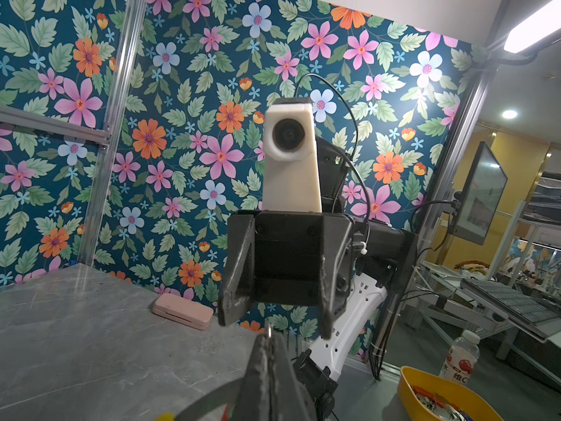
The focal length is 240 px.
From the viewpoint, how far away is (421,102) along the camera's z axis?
0.694 m

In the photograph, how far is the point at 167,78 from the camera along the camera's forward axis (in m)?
0.733

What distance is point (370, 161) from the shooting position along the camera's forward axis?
720 mm

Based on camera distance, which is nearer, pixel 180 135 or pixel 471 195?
pixel 471 195

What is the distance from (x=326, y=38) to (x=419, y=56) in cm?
26.6

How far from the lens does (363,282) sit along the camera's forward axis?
1.614ft

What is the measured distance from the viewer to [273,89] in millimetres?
712

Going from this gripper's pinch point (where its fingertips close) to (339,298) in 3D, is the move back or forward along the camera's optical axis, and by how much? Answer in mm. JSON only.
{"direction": "forward", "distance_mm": 89}

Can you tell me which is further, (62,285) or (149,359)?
(62,285)

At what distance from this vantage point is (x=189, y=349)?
57.8 centimetres

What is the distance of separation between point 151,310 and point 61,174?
1.455 ft

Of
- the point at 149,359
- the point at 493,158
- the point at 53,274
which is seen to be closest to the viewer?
the point at 149,359

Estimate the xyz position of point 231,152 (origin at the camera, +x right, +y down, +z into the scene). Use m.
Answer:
(-0.157, -0.171, 0.745)

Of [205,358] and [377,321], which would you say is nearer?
[205,358]

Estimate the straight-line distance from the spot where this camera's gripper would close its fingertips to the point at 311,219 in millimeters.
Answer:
101

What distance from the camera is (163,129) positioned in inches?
29.58

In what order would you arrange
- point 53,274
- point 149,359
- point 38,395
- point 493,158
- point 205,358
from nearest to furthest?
1. point 38,395
2. point 149,359
3. point 205,358
4. point 493,158
5. point 53,274

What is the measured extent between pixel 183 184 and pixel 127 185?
0.197 m

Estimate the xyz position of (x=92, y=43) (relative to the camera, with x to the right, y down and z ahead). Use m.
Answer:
(-0.512, -0.424, 0.620)

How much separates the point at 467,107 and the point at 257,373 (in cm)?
84.9

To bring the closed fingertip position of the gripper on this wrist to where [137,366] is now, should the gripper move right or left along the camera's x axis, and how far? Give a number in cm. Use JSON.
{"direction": "left", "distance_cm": 30.1}

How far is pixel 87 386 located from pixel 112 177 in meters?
0.590

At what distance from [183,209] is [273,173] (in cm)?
66.7

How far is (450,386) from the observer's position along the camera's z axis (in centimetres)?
69.7

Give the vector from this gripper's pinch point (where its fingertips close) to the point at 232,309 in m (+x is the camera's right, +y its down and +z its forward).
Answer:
(-0.025, 0.005, 0.050)

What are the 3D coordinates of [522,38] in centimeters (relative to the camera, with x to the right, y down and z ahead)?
(52.5, -34.7, 53.6)

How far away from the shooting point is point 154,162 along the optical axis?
0.765m
